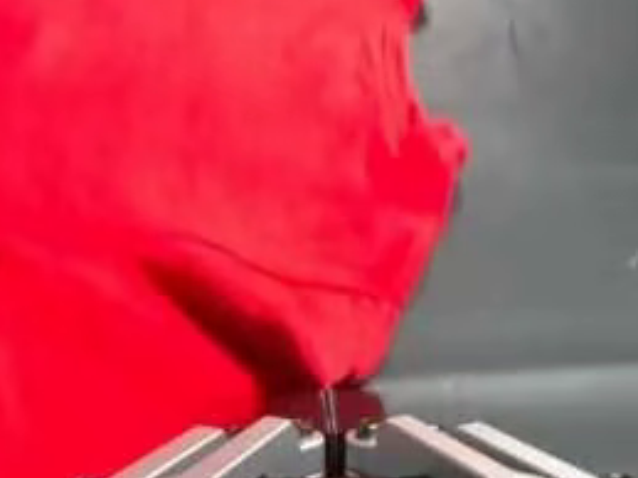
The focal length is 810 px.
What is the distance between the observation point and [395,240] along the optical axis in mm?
330

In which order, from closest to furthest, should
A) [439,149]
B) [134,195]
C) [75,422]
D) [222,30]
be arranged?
[75,422] → [134,195] → [439,149] → [222,30]

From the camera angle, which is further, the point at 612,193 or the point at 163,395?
the point at 612,193

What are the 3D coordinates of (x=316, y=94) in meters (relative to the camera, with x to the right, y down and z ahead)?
(-0.002, -0.072, 0.402)

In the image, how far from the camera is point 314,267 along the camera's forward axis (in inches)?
12.25

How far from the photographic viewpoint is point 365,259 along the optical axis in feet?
1.048

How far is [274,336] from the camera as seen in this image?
0.280 m

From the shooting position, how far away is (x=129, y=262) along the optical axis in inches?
11.76

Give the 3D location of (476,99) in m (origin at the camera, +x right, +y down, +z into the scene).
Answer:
(0.083, -0.074, 0.431)

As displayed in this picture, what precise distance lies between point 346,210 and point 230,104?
0.092 meters

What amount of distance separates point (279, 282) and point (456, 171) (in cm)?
12.0

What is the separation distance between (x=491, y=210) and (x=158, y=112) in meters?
0.161

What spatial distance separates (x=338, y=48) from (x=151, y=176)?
14.6 cm

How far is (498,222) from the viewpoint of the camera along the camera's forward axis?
357 millimetres

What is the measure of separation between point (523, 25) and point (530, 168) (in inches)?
5.87

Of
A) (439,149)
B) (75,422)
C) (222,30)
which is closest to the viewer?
(75,422)

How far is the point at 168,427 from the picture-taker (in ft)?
0.854

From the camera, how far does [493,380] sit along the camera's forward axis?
0.958ft

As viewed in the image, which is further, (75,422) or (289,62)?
(289,62)

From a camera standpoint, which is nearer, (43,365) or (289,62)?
(43,365)

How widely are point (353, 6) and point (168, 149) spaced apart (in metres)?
0.178

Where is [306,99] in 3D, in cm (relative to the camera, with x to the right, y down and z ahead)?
(-0.6, -6.9, 39.8)

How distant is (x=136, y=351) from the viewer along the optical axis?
0.275 meters
